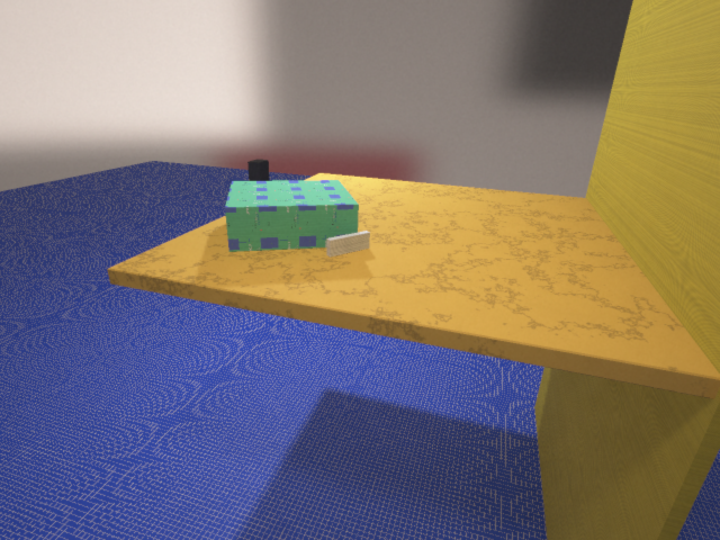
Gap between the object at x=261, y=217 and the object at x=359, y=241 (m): 0.010
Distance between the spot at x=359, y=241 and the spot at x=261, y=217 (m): 0.188
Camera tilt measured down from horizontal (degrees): 23
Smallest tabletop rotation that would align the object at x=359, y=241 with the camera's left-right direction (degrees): 36
